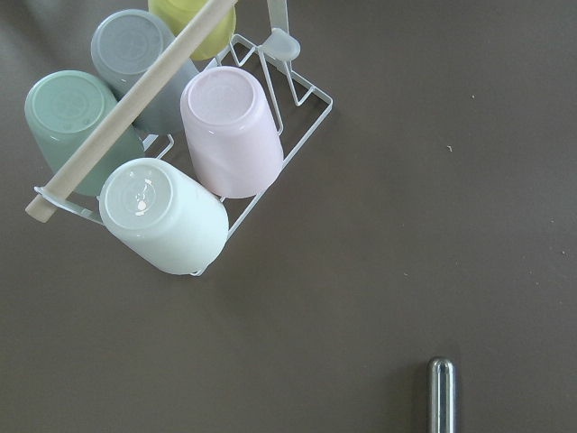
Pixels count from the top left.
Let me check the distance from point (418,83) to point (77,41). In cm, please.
38.4

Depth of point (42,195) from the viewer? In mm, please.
273

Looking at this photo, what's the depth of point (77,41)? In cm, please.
47.3

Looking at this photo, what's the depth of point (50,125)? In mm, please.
277

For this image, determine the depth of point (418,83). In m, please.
0.451

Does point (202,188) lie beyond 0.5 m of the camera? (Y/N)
N

